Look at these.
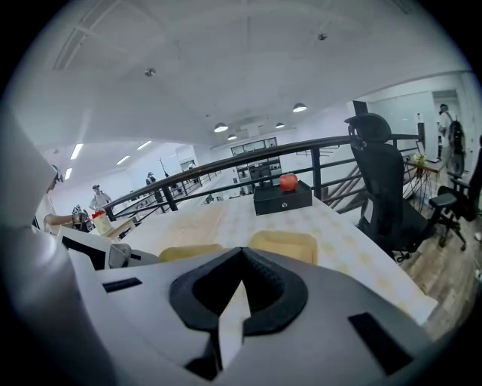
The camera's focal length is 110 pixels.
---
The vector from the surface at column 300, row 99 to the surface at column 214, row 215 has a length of 5998 mm.
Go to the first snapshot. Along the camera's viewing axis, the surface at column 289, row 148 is 820 mm out.
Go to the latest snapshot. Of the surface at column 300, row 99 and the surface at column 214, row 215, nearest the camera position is the surface at column 214, row 215.
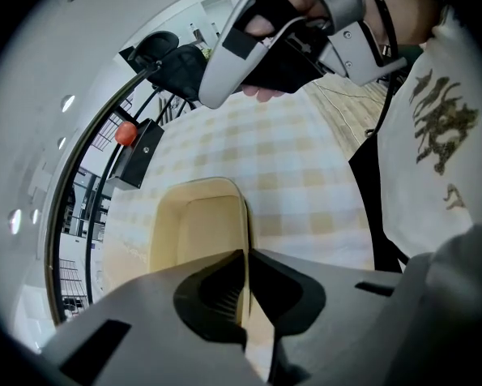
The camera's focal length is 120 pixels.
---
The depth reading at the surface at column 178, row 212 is 159 mm.
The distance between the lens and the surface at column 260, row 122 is 253 mm.
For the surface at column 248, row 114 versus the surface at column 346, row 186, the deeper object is the surface at column 248, row 114.
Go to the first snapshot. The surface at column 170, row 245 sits 404 mm from the camera.
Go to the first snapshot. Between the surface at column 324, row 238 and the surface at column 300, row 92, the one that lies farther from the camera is the surface at column 300, row 92.
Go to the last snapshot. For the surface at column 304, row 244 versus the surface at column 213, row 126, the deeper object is the surface at column 213, row 126.
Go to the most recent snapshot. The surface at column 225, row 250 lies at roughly 142 mm from the camera.
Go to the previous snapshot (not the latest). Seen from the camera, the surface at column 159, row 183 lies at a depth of 964 mm.
